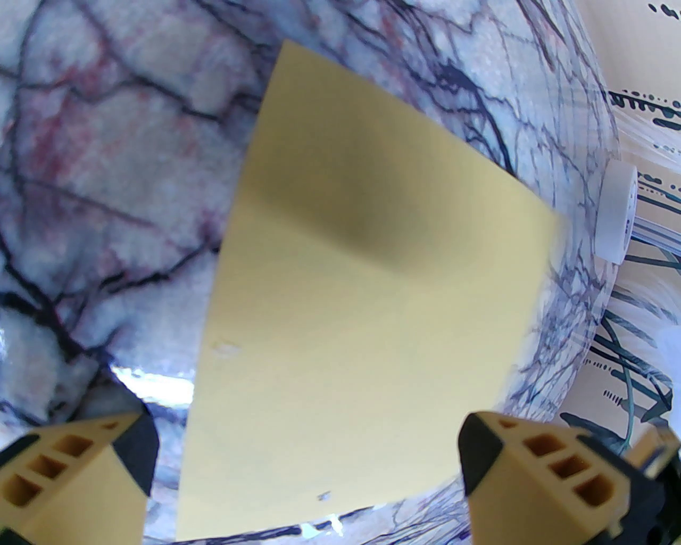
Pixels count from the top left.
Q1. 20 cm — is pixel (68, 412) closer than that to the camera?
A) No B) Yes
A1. B)

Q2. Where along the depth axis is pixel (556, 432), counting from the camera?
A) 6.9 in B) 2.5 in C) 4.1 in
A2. B)

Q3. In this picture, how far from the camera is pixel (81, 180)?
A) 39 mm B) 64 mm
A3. B)

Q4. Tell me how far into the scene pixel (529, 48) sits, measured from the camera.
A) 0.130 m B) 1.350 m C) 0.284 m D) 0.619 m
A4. A)

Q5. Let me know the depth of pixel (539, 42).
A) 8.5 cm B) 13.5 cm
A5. B)

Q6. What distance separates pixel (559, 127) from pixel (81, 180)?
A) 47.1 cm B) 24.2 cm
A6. B)

